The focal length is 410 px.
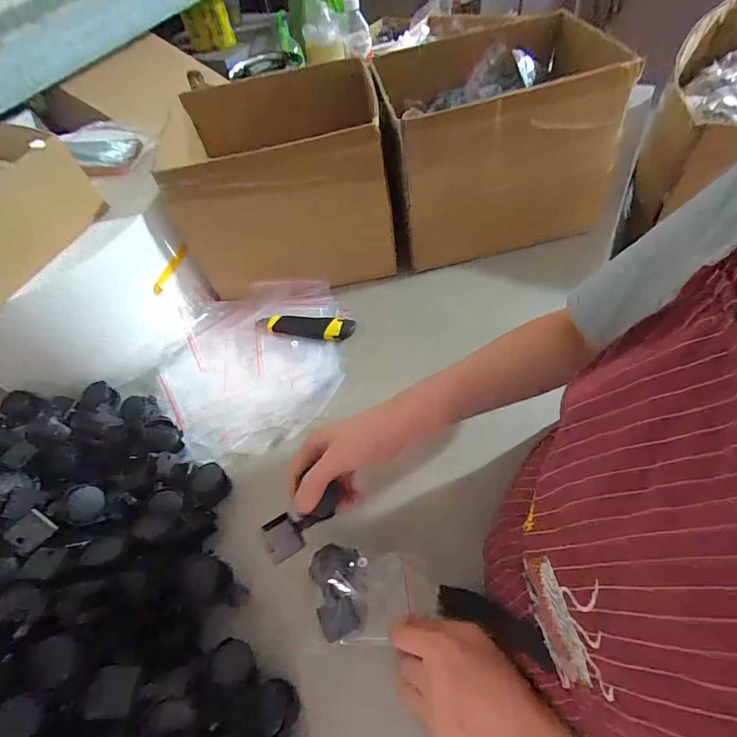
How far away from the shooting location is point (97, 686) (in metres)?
0.341

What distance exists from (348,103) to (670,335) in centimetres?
75.3

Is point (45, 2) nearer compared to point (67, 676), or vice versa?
point (67, 676)

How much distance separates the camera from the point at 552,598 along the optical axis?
0.254m

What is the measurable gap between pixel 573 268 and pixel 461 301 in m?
0.205

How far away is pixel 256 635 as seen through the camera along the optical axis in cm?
40.7

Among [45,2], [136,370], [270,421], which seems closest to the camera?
[270,421]

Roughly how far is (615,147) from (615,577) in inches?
23.61

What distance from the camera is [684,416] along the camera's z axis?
202mm

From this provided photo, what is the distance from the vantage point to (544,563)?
26.2 cm

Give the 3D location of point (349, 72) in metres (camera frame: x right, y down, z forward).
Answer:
(-0.031, -0.489, 0.680)

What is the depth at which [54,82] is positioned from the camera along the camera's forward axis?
2.602 feet

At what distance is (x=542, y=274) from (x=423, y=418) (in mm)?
424

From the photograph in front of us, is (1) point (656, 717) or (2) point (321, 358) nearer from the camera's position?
(1) point (656, 717)

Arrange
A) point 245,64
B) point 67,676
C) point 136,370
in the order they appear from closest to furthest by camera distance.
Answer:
point 67,676, point 136,370, point 245,64

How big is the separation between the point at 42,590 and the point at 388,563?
327 millimetres

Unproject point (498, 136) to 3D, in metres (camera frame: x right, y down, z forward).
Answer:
(0.169, -0.301, 0.534)

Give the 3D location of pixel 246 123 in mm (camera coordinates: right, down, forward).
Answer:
(-233, -470, 791)

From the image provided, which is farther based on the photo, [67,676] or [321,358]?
[321,358]

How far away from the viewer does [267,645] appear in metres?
0.403

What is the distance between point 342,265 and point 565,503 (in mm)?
582

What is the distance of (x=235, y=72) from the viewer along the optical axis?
3.550 feet

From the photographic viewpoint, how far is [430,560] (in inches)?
16.77
